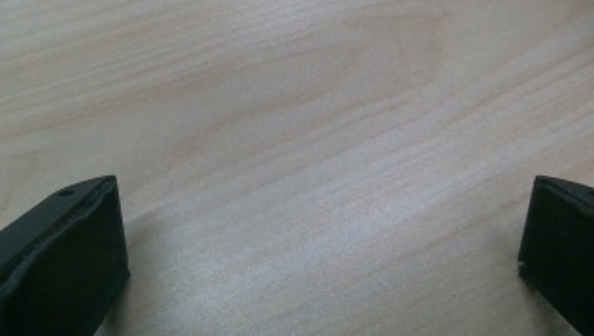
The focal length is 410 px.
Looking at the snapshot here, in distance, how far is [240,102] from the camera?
0.120 metres

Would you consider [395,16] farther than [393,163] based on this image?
Yes

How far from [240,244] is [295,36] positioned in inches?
2.75

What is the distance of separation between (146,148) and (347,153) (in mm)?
56

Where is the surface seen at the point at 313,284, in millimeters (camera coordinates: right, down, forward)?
(4, 28, 98)

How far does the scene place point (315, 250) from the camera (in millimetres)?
101

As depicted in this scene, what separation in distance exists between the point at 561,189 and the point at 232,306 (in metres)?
0.072

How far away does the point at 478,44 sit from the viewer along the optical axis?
133 millimetres

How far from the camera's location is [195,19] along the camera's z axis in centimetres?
13.4

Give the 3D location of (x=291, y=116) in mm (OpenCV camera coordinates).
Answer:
(-2, -15, 118)

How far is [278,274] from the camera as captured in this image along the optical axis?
98mm

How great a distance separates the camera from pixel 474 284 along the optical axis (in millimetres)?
99

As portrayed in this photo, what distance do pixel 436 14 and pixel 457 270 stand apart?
8.6cm

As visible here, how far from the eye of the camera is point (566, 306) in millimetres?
76

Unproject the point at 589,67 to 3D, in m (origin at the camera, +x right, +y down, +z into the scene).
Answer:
(0.091, -0.032, 0.130)

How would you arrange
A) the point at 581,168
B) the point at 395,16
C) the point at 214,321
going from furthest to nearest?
the point at 395,16, the point at 581,168, the point at 214,321

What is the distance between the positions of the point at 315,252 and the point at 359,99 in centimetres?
4.8

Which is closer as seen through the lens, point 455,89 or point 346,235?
point 346,235

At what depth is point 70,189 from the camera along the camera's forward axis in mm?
76

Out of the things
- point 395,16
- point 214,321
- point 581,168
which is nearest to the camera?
point 214,321

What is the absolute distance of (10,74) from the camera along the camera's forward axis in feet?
0.398

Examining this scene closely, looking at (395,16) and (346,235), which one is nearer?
(346,235)
